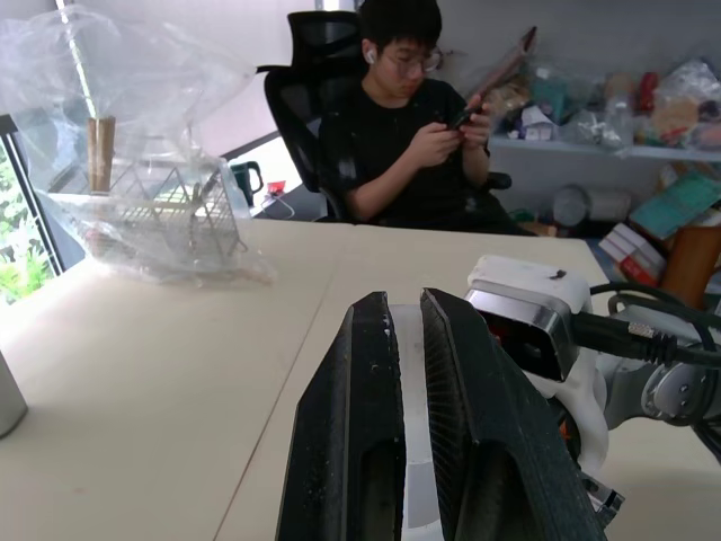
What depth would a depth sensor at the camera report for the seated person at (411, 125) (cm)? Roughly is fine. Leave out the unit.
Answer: 113
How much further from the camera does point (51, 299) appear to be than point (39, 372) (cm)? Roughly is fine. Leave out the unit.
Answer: 10
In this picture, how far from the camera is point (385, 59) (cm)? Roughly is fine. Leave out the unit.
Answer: 102
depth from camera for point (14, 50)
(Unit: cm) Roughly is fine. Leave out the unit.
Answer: 45
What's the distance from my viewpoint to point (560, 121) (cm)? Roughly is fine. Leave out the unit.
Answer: 147
